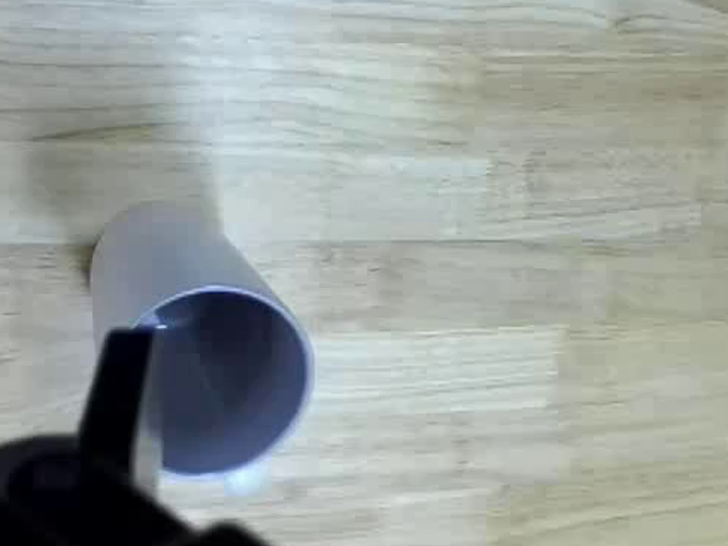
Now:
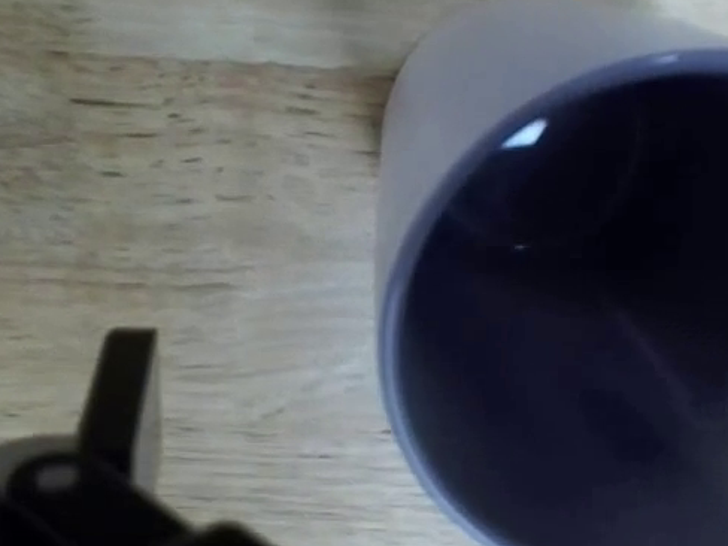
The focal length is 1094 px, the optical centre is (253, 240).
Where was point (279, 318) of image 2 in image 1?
[39, 374]
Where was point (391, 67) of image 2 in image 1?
[92, 242]
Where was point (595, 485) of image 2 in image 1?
[191, 440]
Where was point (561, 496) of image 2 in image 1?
[177, 446]
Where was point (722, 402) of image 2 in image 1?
[244, 399]
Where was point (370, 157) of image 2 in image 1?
[85, 286]
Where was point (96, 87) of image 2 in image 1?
out of view
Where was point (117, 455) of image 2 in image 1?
on the gripper
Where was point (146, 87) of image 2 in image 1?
out of view
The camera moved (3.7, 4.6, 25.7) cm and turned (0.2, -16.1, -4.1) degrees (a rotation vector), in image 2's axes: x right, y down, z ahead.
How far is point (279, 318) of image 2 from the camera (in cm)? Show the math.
In image 1: (39, 374)
Lens distortion: small
Corrected for the turn = (39, 374) rotated by (-0.2, 16.1, 4.1) degrees = (340, 371)
Disparity in x = 340 − 279 = 61 px
Pixels from centre = 340 − 253 = 87 px
Depth = (focal length × move right − pixels from centre × move ahead) ÷ disparity = (1094 × 3.7 − 87 × 25.7) ÷ 61 = (4047.8 − 2235.9) ÷ 61 = 1811.9 ÷ 61 = 29.7 cm
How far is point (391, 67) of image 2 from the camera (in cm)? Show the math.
In image 1: (92, 242)
Lens distortion: small
Corrected for the turn = (92, 242) rotated by (-0.2, 16.1, 4.1) degrees = (401, 245)
Disparity in y = 245 − 67 = 178 px
Pixels from centre = 245 − 240 = 5 px
Depth = (focal length × move down − pixels from centre × move ahead) ÷ disparity = (1094 × 4.6 − 5 × 25.7) ÷ 178 = (5032.4 − 128.5) ÷ 178 = 4903.9 ÷ 178 = 27.5 cm
